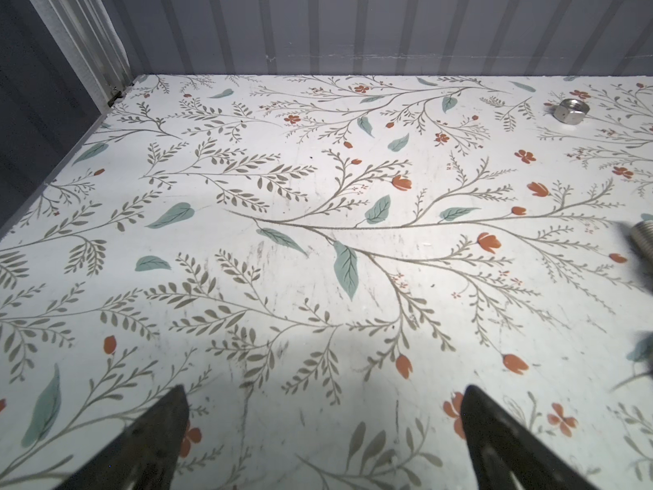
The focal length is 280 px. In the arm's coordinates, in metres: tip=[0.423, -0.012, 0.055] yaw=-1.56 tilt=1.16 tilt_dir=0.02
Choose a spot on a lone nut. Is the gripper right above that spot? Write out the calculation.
Lone nut: pixel (571, 112)
Going straight down, the gripper lands at: (324, 426)
Error right in the image ≈ 0.238 m
Error up in the image ≈ 0.233 m
Image right, in the arm's axes = (cos(yaw), sin(yaw)) = (cos(-1.56), sin(-1.56)) = (0.011, -1.000)
Image up, in the arm's axes = (-sin(yaw), cos(yaw)) = (1.000, 0.011)
Move = error right × image right + error up × image up = 0.238 × (0.011, -1.000) + 0.233 × (1.000, 0.011) = (0.236, -0.235) m
Goal = tip + move = (0.423, -0.012) + (0.236, -0.235) = (0.659, -0.247) m
Distance to move = √(0.236² + (-0.235)²) = 0.333 m
Lined up (within 0.02 m)? 0.333 ≥ 0.02, so no
